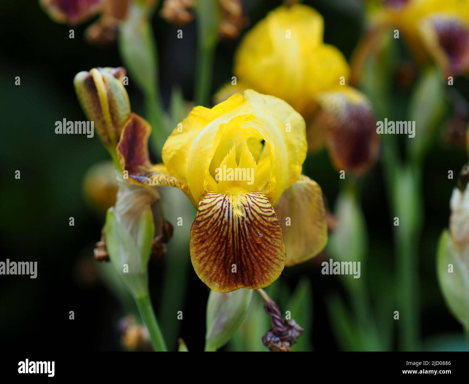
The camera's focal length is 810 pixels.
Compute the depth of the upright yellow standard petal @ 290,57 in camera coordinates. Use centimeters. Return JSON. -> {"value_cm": 58.7}
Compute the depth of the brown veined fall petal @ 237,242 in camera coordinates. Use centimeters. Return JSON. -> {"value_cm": 39.5}
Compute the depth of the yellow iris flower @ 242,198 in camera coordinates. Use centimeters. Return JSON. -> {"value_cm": 40.5}
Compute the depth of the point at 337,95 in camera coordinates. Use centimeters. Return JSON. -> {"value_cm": 60.2}
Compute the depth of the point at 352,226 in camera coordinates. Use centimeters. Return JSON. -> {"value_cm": 60.8}
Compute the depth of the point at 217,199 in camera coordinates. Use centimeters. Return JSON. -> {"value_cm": 40.2}
